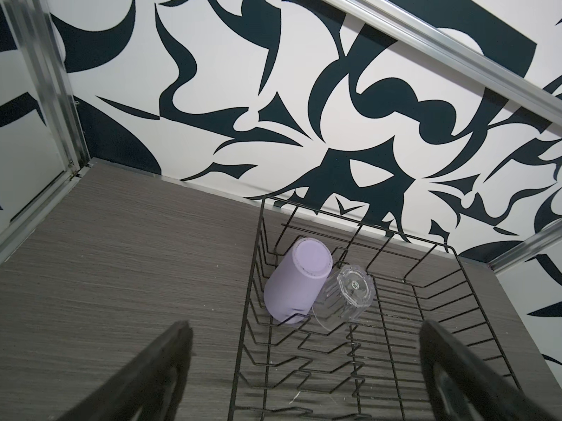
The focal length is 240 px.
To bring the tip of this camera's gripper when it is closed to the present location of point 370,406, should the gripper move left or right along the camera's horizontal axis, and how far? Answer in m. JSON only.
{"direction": "right", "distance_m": 0.138}

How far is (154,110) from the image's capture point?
45.7 centimetres

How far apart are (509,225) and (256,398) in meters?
0.777

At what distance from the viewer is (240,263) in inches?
18.26

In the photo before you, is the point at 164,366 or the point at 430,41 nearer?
the point at 164,366

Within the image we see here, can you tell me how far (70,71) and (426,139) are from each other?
0.665 meters

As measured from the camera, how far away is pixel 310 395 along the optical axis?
1.204 feet

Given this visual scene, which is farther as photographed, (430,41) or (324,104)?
(324,104)

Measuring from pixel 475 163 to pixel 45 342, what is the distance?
794 mm

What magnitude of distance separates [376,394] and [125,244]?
48.3 centimetres

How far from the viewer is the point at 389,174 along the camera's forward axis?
1.740 feet

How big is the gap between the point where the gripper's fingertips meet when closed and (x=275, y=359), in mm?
336

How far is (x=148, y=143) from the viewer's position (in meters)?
0.508

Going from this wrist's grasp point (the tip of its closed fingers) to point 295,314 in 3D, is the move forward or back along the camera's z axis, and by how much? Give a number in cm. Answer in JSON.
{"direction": "forward", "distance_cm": 24.9}

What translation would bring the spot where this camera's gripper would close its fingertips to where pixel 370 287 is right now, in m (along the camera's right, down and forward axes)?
(0.140, 0.071, 0.283)

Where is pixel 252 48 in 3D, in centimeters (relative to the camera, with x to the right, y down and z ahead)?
(-4.5, -24.4, 37.3)

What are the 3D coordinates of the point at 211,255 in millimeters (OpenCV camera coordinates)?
(-127, 77, 457)

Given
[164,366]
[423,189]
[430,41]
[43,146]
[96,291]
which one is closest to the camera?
[164,366]

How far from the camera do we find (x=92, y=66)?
0.412 m

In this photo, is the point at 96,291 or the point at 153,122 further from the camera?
the point at 153,122

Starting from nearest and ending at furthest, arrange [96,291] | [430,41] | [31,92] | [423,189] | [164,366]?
[164,366], [430,41], [96,291], [31,92], [423,189]

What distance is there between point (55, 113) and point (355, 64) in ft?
1.712

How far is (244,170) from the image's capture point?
0.541 metres

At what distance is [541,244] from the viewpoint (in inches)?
24.77

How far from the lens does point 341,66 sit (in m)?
0.381

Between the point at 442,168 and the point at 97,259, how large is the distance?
0.689 metres

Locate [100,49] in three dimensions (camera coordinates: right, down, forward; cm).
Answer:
(-28.4, -24.0, 39.4)
